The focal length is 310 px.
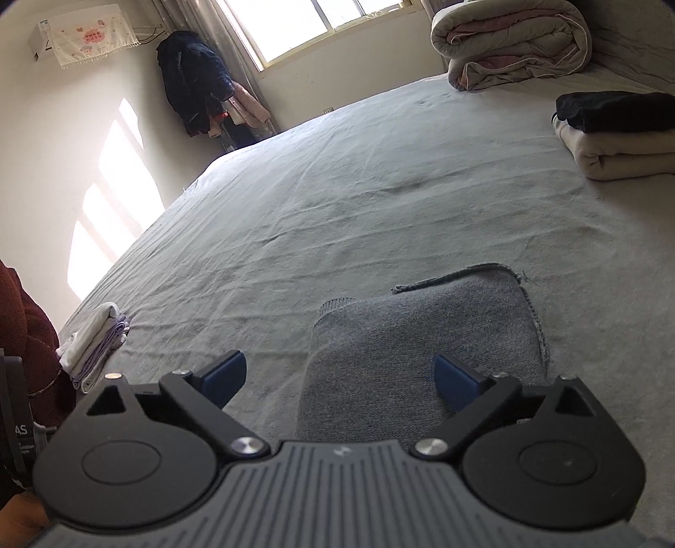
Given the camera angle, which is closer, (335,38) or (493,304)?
(493,304)

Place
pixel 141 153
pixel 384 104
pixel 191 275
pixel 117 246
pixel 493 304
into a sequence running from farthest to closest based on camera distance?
pixel 141 153, pixel 117 246, pixel 384 104, pixel 191 275, pixel 493 304

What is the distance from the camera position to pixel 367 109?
3.426ft

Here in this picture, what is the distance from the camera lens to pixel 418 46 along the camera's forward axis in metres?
1.780

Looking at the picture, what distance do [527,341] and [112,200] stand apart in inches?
88.22

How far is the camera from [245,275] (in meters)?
0.452

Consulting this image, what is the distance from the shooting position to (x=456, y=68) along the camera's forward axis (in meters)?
0.743

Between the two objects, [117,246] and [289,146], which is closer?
[289,146]

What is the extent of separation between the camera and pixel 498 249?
26.9 cm

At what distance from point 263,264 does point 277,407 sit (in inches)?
9.90

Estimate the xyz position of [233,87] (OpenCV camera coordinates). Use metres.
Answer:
(-0.832, -1.507, 2.019)

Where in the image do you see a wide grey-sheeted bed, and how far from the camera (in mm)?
(380, 178), 500 mm

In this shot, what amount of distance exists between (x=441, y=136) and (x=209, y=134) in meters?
2.334

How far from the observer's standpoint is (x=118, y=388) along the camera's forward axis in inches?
2.59

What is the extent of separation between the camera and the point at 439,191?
0.387 meters

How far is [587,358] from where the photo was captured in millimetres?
154

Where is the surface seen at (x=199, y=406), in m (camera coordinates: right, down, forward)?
(-0.034, 0.030, 0.066)

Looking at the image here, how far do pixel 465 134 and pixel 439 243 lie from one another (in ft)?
1.037
